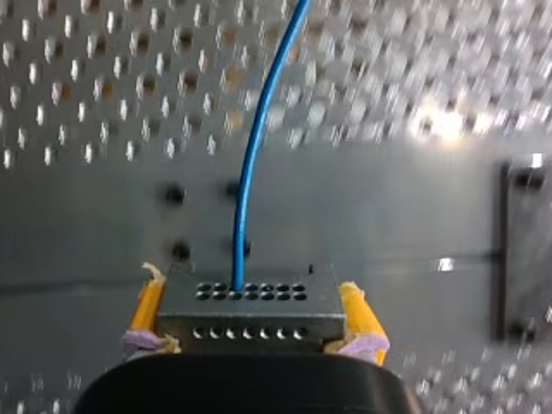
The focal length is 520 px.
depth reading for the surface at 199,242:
26 centimeters
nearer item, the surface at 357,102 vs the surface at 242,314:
the surface at 242,314
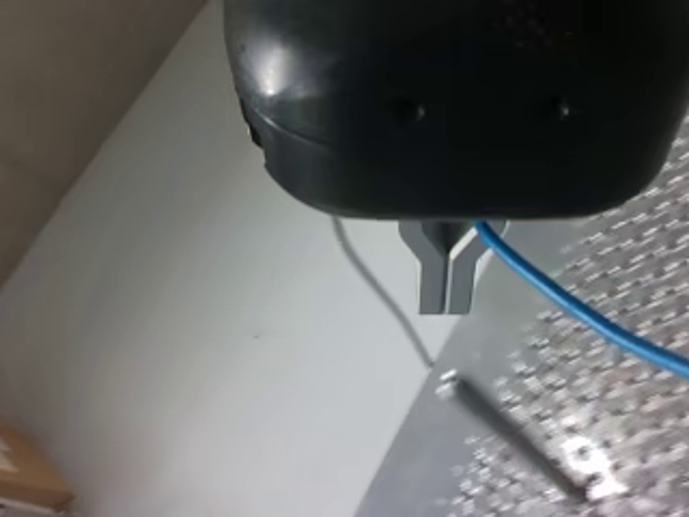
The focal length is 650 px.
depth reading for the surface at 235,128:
200 centimeters
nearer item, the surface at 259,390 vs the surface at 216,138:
the surface at 259,390
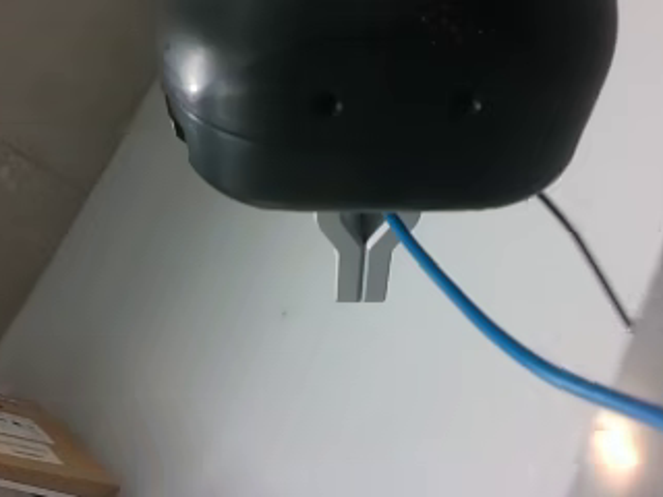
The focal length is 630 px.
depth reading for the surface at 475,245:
118 centimeters
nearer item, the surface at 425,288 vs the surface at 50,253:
the surface at 425,288
